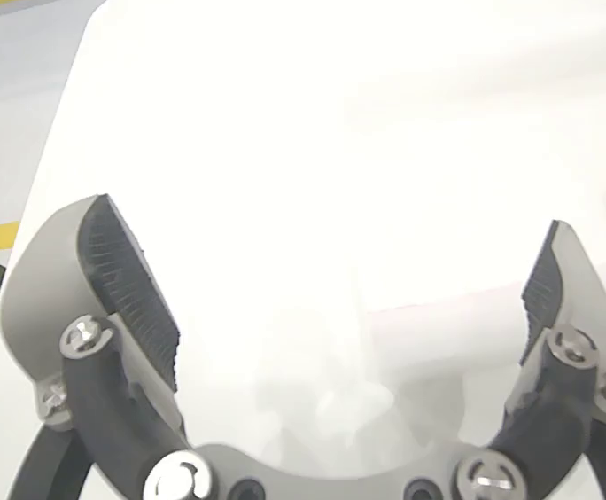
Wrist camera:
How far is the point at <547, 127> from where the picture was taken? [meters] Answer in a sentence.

The distance between the camera and the point at <547, 127> comes out to 0.217 m.

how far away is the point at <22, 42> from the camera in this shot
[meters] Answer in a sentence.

Along the camera's viewing axis, the point at <22, 42> is 1.871 m out.

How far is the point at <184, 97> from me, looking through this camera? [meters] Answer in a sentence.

Looking through the camera, the point at <184, 97> is about 0.281 m away.

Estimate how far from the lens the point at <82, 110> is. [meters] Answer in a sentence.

Relative to the camera, the point at <82, 110> sits at a depth of 0.295 m.

